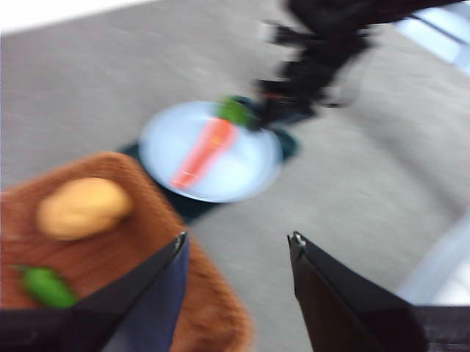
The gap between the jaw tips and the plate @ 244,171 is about 39.5 centimetres.
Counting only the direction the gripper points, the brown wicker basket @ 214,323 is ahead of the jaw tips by 16.4 centimetres.
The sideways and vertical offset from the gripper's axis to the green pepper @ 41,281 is 20.4 centimetres to the left and 15.0 centimetres down.
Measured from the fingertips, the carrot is 40.7 centimetres away.
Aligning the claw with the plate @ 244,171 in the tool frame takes 0.6 centimetres to the right and 10.6 centimetres down.
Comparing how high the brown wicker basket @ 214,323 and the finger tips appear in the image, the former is lower.
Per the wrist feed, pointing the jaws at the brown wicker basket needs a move down.
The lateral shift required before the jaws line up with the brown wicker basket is 2.7 centimetres to the left.
